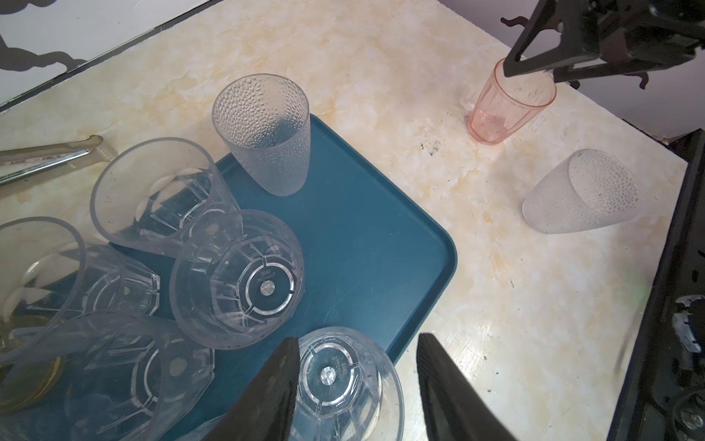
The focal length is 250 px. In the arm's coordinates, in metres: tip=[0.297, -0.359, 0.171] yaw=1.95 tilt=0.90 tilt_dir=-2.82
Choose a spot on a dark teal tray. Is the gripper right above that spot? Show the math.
Dark teal tray: at (362, 236)
Going straight down, the gripper lands at: (342, 339)
Error right in the image ≈ 0.021 m
Error up in the image ≈ 0.095 m
Image right, in the arm's axes = (cos(yaw), sin(yaw)) = (cos(1.95), sin(1.95)) = (-0.370, 0.929)
Image up, in the arm's axes = (-sin(yaw), cos(yaw)) = (-0.929, -0.370)
Move = error right × image right + error up × image up = 0.021 × (-0.370, 0.929) + 0.095 × (-0.929, -0.370) = (-0.096, -0.016) m
New position = tip + move = (0.297, -0.359) + (-0.096, -0.016) = (0.201, -0.375) m
Distance to move = √((-0.096)² + (-0.016)²) = 0.097 m
Lined up (within 0.02 m)? 0.097 ≥ 0.02, so no
